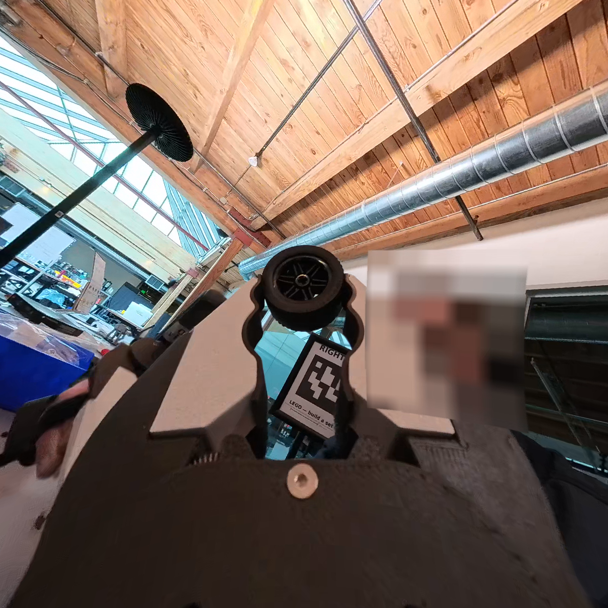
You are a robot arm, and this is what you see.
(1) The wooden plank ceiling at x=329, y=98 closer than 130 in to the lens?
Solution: yep
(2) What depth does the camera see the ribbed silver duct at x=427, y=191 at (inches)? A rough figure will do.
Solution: The camera is 68 in from the ribbed silver duct at x=427, y=191.
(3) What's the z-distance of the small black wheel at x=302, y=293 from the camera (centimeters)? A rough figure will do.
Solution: 13 cm from the camera.
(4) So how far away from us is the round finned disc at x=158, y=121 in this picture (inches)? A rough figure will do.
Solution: Depth: 56 in.
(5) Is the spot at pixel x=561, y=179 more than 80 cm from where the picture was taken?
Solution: yep
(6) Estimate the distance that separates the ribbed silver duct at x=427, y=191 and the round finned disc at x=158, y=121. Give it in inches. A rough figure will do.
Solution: My estimate is 67 in.
